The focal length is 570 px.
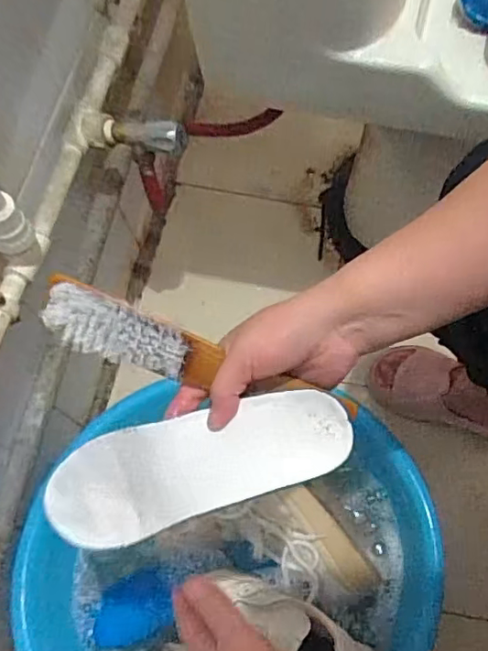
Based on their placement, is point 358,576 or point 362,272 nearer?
point 362,272

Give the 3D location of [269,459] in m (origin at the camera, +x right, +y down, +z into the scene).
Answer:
(0.018, 0.089, 0.370)

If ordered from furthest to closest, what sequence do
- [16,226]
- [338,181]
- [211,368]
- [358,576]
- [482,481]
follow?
[338,181]
[482,481]
[358,576]
[16,226]
[211,368]

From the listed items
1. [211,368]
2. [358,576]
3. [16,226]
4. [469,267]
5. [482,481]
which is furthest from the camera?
[482,481]

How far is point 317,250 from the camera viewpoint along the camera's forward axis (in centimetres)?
98.2

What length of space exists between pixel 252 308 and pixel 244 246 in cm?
10.6

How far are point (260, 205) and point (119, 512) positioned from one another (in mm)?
698

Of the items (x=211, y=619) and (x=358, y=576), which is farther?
(x=358, y=576)

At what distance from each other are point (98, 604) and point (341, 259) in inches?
24.19

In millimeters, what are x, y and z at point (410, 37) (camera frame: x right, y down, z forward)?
(156, -259, 539)

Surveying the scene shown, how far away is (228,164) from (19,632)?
2.431 ft

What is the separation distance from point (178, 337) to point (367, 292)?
0.12m

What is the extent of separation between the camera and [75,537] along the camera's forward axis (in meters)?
0.42

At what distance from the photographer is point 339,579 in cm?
63.9

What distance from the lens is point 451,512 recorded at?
0.75 m

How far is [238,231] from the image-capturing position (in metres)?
1.00

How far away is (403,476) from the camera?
638mm

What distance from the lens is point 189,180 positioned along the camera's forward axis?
1021 millimetres

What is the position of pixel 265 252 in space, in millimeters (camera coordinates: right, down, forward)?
(44, -119, 990)

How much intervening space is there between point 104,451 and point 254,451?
0.11 m

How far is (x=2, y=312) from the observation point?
59.4 cm

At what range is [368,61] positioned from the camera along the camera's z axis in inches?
21.04

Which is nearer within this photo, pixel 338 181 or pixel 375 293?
pixel 375 293
